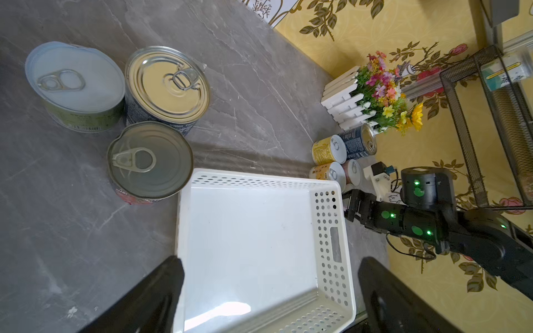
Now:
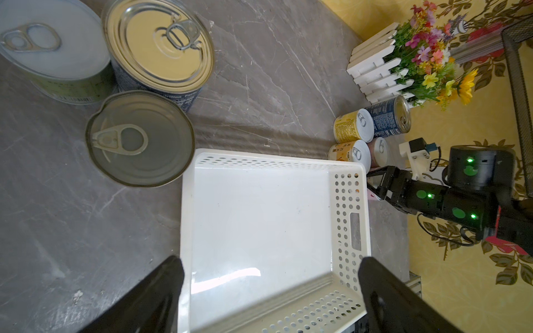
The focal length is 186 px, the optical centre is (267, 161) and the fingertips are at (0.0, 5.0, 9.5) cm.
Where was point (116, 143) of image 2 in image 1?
[130, 163]
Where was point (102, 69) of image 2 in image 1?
[116, 104]
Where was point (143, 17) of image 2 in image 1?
[156, 67]
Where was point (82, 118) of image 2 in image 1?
[89, 145]
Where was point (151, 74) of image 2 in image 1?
[160, 109]
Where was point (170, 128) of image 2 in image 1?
[174, 151]
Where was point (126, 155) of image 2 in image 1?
[138, 172]
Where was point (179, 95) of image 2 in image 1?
[181, 124]
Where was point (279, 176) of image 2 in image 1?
[264, 195]
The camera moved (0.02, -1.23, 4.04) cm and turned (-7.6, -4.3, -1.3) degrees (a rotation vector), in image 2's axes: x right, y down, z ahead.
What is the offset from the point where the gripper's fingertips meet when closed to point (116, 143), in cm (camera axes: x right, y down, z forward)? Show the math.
Match in image 1: (130, 163)
Lens distortion: small
With the camera's turn undone = (130, 163) rotated by (7.6, 4.3, 1.3) degrees = (150, 136)
Disparity in x = 150 − 116 = 34 px
Pixels from centre = 150 − 267 = -117 px
Depth = (focal length × move right − pixels from centre × move ahead) / disparity = (186 × 0.02 − (-117) × 4.04) / 34 = (3.72 − (-472.68)) / 34 = 476.4 / 34 = 14.0 cm
Right of the camera ≈ -11.4 cm
Down from the camera ≈ -1.2 cm
Offset = (right, down, depth) − fingertips = (-11.4, -1.2, 14.0) − (0.0, 5.0, 9.5) = (-11.4, -6.2, 4.5) cm
Between the fingers? no
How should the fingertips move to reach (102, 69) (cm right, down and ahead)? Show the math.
Match in image 1: (116, 104)
Lens distortion: small
With the camera's turn undone = (116, 104) rotated by (7.6, 4.3, 1.3) degrees = (133, 77)
Disparity in x = 133 − 102 = 31 px
Pixels from centre = 133 − 267 = -134 px
Depth = (focal length × move right − pixels from centre × move ahead) / disparity = (186 × 0.02 − (-134) × 4.04) / 31 = (3.72 − (-541.36)) / 31 = 545.08 / 31 = 17.6 cm
Right of the camera ≈ -15.7 cm
Down from the camera ≈ -8.2 cm
Offset = (right, down, depth) − fingertips = (-15.7, -8.2, 17.6) − (0.0, 5.0, 9.5) = (-15.7, -13.2, 8.1) cm
Between the fingers? no
